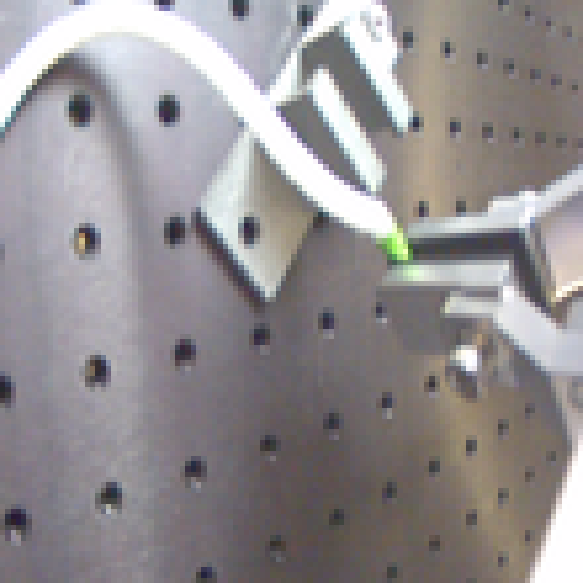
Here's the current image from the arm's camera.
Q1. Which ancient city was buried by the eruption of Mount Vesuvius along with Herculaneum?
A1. Pompeii

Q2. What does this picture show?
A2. It shows a white, green-tipped cable or tube at a metal gripper's jaws, above a perforated metal table with a metal fixture on it.

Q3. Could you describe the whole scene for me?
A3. A grey metal surface covered in rows of round holes fills most of the view. A thick white cable or tube curves across the top left and ends in a bright green tip next to a pair of metal jaws on the right. Behind the cable, a silvery metal fixture with a flat plate sits on the surface, and the whole image is a bit blurry.

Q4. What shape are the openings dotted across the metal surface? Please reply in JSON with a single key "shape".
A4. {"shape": "round"}

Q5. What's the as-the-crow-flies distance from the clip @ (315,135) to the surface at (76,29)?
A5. 63 millimeters

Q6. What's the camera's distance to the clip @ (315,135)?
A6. 142 millimeters

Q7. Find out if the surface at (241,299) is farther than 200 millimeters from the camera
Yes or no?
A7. No

